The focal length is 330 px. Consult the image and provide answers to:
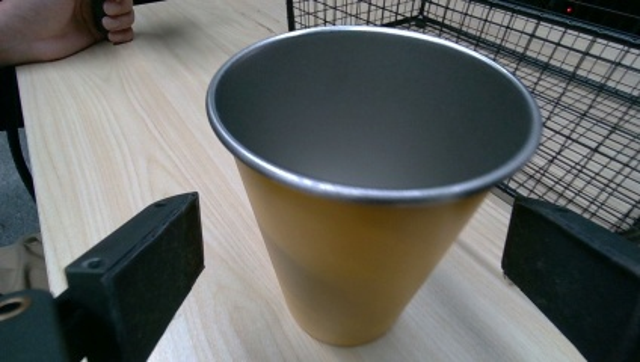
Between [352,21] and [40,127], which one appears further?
[352,21]

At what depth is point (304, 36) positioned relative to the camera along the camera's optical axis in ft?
0.385

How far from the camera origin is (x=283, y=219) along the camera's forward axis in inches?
3.13

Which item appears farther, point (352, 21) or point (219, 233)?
point (352, 21)

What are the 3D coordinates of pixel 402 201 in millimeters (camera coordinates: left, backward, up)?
(-15, -61, -4)

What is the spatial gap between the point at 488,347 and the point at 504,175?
119 mm

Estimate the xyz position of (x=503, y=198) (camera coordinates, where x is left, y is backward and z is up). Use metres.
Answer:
(-0.119, -0.211, -0.011)

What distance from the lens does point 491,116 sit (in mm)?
99

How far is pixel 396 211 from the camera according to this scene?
65 mm

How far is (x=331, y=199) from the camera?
0.063 m

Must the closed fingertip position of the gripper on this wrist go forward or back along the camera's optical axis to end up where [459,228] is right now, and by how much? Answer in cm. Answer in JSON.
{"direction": "back", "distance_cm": 3.0}

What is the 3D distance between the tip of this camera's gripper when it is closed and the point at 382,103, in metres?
0.047

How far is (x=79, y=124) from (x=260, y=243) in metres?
0.196

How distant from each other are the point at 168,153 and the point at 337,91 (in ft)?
0.525

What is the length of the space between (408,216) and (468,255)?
0.136 metres

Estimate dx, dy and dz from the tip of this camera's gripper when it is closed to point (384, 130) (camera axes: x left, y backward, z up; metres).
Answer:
(-0.019, -0.027, 0.028)

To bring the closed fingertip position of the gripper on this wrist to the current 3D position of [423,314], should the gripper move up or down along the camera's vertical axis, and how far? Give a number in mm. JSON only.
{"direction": "down", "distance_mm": 58}

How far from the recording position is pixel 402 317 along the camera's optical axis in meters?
0.157

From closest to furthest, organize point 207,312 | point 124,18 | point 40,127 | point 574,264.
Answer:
point 574,264 < point 207,312 < point 40,127 < point 124,18

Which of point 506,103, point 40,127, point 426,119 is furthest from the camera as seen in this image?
point 40,127

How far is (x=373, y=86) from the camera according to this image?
131 mm

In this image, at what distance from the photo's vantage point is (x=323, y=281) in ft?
0.318

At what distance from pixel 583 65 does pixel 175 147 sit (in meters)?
0.419

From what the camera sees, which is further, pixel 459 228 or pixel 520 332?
pixel 520 332

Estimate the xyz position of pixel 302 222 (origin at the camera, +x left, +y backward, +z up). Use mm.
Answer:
(4, -75, -10)

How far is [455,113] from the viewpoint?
115 mm

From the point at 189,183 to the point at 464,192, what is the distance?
193mm
